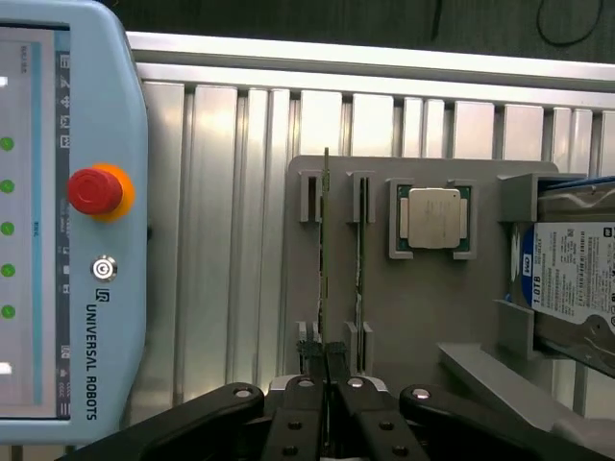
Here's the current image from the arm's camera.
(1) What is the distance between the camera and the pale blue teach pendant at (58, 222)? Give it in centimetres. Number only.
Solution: 24.8
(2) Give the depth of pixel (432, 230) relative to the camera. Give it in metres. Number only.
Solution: 0.271
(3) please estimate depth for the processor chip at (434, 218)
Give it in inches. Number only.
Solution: 10.7
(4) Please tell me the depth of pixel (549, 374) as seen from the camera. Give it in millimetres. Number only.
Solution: 294
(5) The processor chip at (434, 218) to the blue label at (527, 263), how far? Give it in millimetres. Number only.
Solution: 71
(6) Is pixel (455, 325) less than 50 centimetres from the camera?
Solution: yes
